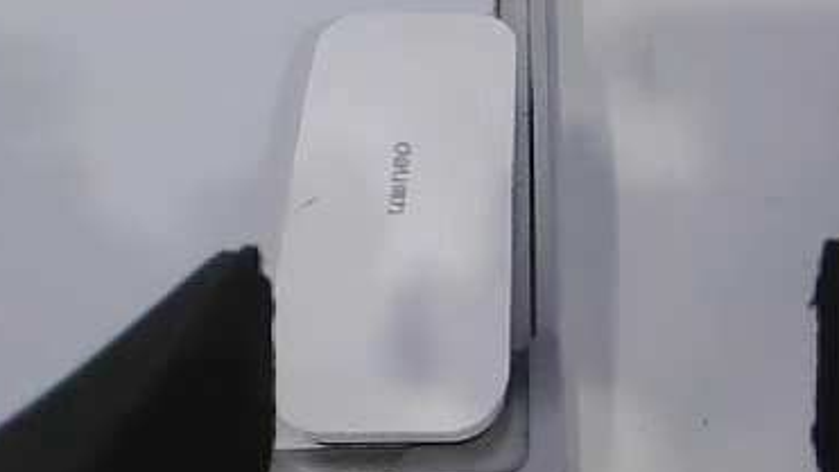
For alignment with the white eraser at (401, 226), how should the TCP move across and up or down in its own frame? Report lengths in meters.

left 0.035m, down 0.082m

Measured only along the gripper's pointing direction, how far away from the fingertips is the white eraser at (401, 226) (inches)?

6.0in

